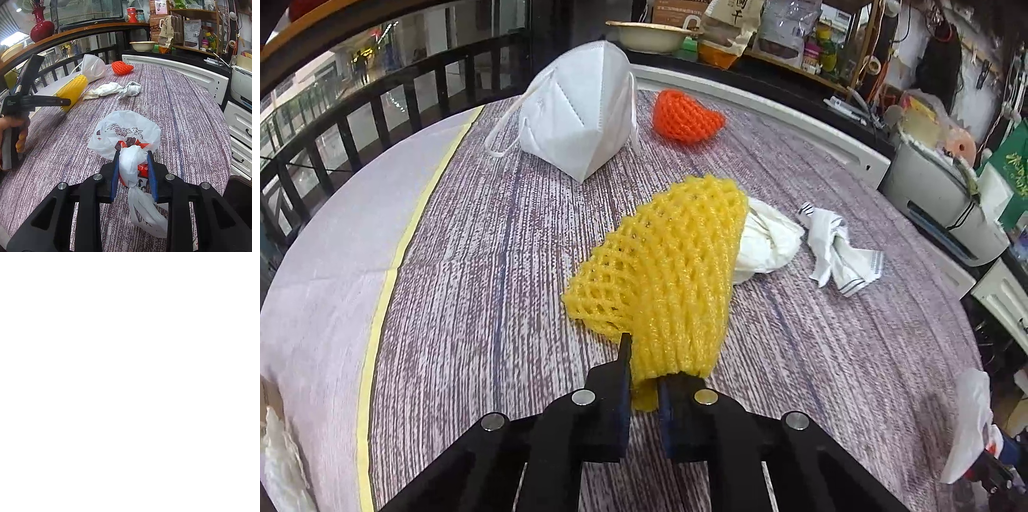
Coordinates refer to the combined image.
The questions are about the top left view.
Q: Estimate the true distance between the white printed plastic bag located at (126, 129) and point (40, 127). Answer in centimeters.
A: 25.1 centimeters.
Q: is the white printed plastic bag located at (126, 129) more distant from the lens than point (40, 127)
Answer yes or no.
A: No.
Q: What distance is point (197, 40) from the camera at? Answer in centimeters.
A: 50.1 centimeters.
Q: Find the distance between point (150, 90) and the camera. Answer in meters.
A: 0.308 meters.
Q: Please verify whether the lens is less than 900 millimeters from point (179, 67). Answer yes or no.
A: Yes.
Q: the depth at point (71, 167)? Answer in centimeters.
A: 16.0 centimeters.
